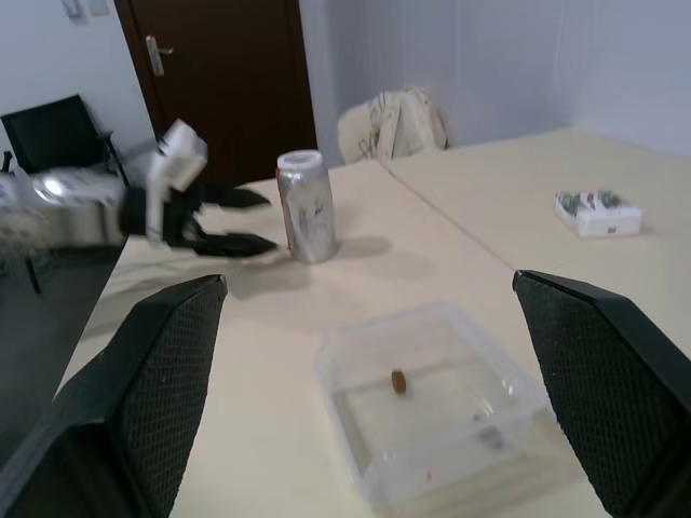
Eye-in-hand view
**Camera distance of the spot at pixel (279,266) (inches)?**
Roughly 18 in from the viewpoint.

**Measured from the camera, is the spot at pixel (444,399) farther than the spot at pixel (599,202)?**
no

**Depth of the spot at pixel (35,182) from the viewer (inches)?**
Its depth is about 15 in.

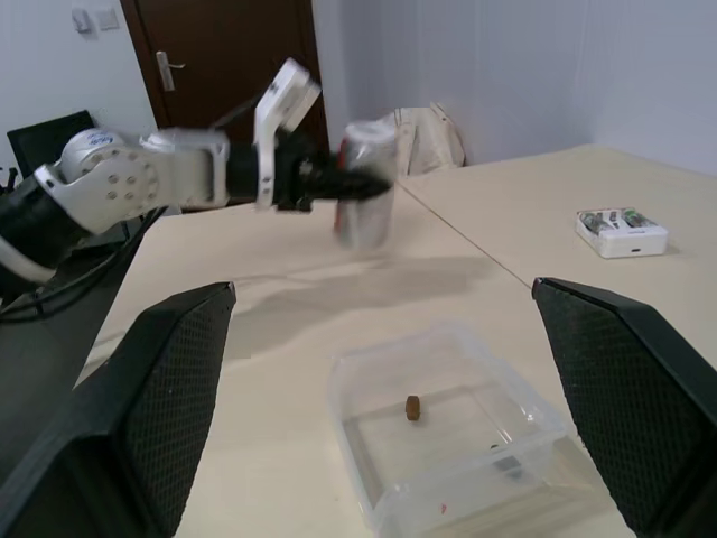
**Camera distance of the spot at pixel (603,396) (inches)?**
Roughly 3 in from the viewpoint.

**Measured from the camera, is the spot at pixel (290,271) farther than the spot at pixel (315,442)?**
yes

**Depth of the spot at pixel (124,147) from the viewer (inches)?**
Its depth is about 12 in.

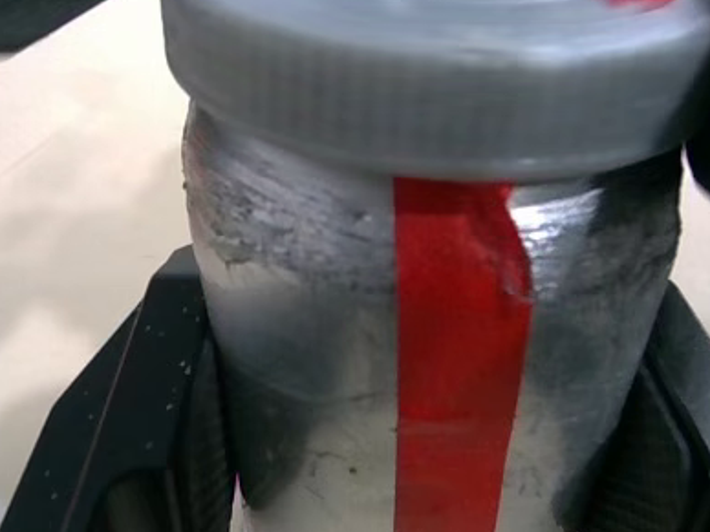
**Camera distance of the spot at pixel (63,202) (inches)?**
Roughly 14 in from the viewpoint.

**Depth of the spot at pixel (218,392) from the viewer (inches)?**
Its depth is about 3 in.

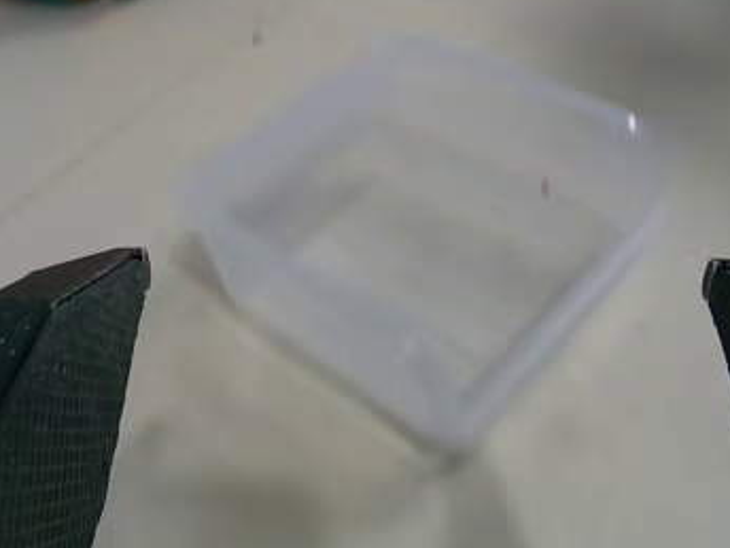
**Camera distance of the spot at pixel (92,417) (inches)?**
Roughly 3 in from the viewpoint.

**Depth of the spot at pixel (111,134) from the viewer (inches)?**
Its depth is about 14 in.

